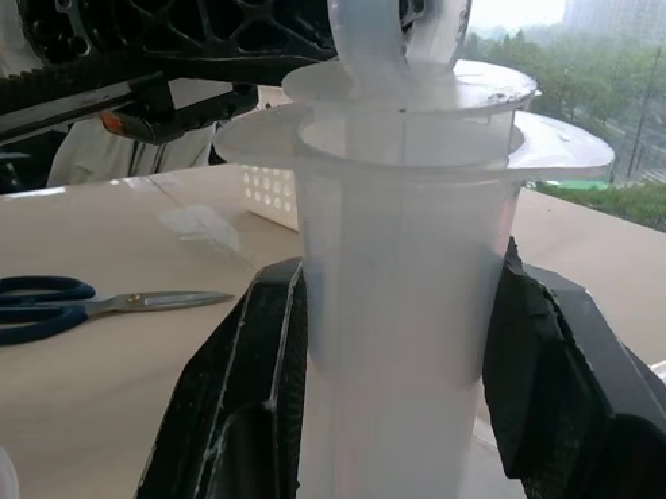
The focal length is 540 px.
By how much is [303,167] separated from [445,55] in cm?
2.7

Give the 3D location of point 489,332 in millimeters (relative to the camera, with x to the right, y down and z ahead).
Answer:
(26, 14, 87)

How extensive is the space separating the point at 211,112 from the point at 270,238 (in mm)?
343

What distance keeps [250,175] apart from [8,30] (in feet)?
1.256

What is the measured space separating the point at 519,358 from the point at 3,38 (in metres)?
0.134

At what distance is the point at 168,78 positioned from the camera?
0.120 m

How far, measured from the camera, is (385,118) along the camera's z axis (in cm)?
7.3

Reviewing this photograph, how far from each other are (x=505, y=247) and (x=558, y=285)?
0.011 meters

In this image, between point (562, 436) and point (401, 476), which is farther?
point (401, 476)

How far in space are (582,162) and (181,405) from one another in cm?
6.0

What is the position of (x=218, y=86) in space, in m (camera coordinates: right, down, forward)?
(-0.028, -0.040, 0.131)

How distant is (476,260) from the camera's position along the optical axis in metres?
0.079

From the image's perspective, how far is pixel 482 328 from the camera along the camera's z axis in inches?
3.37

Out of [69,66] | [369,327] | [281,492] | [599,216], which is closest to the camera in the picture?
[281,492]

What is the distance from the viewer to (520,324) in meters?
0.074

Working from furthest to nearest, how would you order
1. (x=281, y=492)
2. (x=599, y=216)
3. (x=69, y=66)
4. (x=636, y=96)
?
(x=636, y=96)
(x=599, y=216)
(x=69, y=66)
(x=281, y=492)

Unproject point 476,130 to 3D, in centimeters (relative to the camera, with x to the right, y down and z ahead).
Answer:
(2.0, -1.6, 7.3)

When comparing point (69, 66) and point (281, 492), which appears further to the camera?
point (69, 66)

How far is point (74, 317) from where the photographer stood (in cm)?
34.0

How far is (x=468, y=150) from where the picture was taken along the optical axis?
0.073 metres

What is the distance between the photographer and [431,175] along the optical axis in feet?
0.238

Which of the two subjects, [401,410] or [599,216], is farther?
[599,216]

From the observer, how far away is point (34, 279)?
1.239 ft
